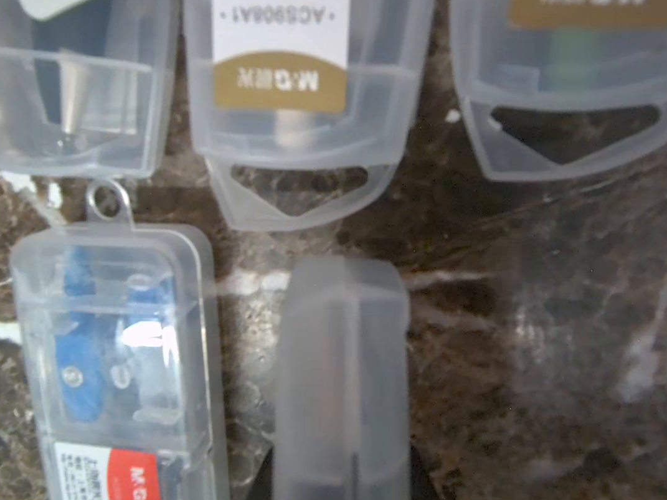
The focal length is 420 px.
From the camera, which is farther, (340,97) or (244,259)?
(244,259)

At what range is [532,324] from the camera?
95 mm

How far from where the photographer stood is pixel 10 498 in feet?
0.447

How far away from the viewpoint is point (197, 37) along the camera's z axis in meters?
0.072

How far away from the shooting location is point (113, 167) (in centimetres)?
8.9

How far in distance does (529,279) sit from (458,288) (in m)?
0.015

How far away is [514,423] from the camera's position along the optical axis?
0.102 metres

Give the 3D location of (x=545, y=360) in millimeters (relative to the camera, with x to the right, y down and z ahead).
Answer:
(48, 23, 97)

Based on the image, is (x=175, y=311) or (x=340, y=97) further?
(x=175, y=311)

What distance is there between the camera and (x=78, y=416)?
0.100 metres

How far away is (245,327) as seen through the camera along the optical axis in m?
0.107

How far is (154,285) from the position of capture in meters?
0.091

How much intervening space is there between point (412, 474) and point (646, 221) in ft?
0.222

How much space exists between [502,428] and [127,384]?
88mm

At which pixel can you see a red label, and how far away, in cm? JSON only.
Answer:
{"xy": [136, 497], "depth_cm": 10.3}

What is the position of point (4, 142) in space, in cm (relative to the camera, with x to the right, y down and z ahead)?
(-6.9, -2.1, 8.7)

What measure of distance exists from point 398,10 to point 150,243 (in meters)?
0.065

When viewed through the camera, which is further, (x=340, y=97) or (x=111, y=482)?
(x=111, y=482)
